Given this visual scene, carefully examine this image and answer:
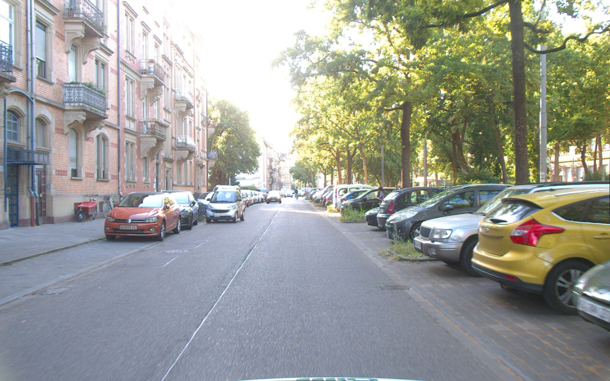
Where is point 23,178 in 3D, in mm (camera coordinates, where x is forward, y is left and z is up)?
(18650, 10408, 299)

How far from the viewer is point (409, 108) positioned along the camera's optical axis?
24750 millimetres

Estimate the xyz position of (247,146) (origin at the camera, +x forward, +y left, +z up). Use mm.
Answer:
(72108, 8737, 5500)

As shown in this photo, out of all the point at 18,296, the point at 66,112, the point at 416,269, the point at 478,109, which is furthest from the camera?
the point at 478,109

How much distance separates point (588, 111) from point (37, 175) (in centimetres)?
3441

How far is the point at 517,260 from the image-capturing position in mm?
6295

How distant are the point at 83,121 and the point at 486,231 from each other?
19.4m

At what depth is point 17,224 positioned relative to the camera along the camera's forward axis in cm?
1841

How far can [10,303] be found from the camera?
7370 millimetres

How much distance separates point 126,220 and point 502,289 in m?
11.5

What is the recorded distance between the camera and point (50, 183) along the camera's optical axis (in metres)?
20.6

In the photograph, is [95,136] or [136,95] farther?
[136,95]

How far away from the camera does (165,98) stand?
39.5 metres

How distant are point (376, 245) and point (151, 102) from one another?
2550 cm

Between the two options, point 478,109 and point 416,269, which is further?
point 478,109

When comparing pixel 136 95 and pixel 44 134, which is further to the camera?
pixel 136 95

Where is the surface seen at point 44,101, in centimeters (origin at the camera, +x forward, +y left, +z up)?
(1983, 1025, 315)

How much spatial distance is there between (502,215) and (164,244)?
11059mm

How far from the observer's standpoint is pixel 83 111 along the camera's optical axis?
2179cm

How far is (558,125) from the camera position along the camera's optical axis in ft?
111

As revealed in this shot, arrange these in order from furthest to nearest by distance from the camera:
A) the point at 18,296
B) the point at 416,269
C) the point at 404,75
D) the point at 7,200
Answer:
1. the point at 404,75
2. the point at 7,200
3. the point at 416,269
4. the point at 18,296

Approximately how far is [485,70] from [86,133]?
18.0m

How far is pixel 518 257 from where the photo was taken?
6242 mm
